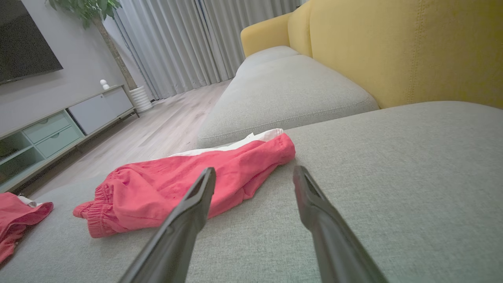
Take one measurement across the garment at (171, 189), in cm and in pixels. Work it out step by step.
Physical size ≈ 28.8 cm
Opposite edges: (73, 214), (288, 161)
Size in pixels = √((288 − 73)² + (214 − 161)²) = 221 px
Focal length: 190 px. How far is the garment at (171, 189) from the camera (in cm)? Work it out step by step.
Depth = focal length × physical size ÷ size in pixels = 190 × 28.8 ÷ 221 = 24.8 cm
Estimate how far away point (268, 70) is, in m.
1.004
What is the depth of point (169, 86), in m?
3.590
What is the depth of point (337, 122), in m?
0.376
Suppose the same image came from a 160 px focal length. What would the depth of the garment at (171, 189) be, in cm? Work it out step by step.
Depth = focal length × physical size ÷ size in pixels = 160 × 28.8 ÷ 221 = 20.9 cm
